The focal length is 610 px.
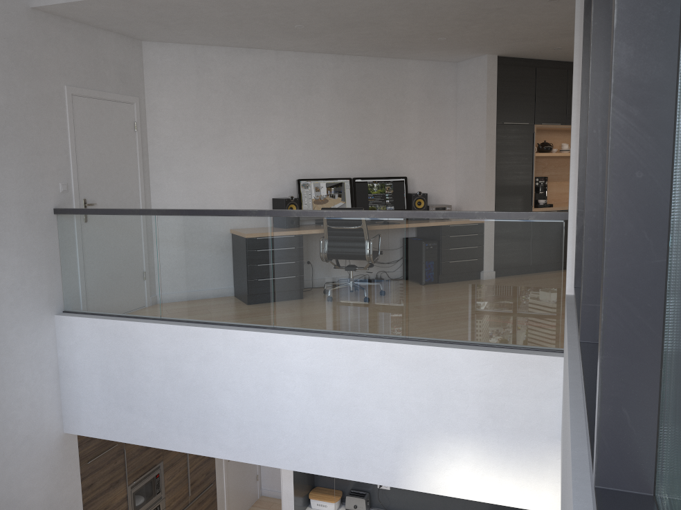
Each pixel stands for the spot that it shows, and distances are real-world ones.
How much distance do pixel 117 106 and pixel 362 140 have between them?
9.23 ft

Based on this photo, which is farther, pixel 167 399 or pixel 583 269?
pixel 167 399

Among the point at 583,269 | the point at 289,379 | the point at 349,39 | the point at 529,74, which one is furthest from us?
the point at 529,74

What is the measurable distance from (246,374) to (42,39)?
318cm

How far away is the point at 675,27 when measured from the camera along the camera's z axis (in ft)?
4.02

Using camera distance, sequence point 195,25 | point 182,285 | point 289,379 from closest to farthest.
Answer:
1. point 289,379
2. point 182,285
3. point 195,25

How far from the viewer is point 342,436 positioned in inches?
174

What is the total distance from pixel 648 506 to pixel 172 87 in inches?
236

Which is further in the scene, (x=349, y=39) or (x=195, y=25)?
(x=349, y=39)

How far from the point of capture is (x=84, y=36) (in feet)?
17.7

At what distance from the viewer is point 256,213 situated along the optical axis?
14.8 feet

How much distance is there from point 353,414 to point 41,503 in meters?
2.86

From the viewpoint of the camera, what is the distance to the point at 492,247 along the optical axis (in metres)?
3.99

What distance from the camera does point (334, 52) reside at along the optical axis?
6.97m

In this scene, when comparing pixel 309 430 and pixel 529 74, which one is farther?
pixel 529 74

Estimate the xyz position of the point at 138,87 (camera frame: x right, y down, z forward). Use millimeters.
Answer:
(-2023, -1678, 6111)

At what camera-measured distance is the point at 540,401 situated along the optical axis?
12.9 feet

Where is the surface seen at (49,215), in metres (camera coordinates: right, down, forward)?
(-2.43, -0.33, 5.10)

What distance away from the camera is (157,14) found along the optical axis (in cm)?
512

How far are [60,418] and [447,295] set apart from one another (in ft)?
11.6

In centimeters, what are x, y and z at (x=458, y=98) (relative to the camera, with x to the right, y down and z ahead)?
(150, -199, 779)

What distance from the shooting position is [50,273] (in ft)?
16.8

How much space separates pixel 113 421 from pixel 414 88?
16.6ft
